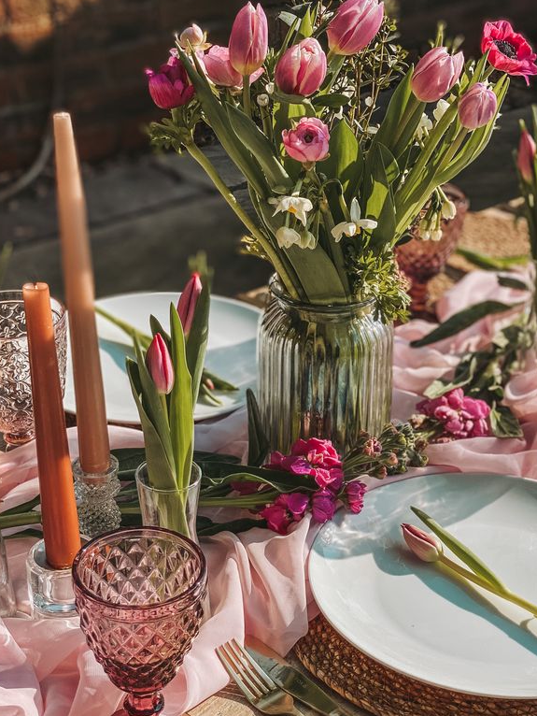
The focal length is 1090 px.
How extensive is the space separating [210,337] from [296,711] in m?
0.62

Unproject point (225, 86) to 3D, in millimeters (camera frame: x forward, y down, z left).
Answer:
(931, -233, 37)

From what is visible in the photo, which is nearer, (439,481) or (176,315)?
(176,315)

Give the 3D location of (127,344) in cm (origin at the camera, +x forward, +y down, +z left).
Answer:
(136, -2, 18)

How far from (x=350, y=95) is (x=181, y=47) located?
15cm

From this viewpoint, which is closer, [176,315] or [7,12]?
[176,315]

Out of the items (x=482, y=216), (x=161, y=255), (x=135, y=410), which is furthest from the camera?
(x=161, y=255)

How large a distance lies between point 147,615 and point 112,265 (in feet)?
7.89

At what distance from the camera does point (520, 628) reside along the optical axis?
0.91m

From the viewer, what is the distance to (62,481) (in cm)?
84

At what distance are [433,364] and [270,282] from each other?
31 cm

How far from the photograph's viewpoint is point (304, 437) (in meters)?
1.06

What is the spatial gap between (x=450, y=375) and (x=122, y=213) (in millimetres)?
2271

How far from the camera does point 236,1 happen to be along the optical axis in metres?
3.80

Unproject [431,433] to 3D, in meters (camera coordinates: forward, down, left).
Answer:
(1.15, 0.08, -0.17)

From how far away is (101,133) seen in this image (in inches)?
146

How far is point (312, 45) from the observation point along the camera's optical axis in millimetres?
833

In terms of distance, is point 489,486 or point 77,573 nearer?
point 77,573

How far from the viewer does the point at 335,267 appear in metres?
0.97

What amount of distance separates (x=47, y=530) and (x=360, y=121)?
18.3 inches

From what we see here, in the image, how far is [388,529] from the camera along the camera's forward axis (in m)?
1.02

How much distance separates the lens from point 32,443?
109 cm

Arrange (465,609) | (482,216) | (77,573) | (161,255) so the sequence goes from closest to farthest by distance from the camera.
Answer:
(77,573), (465,609), (482,216), (161,255)
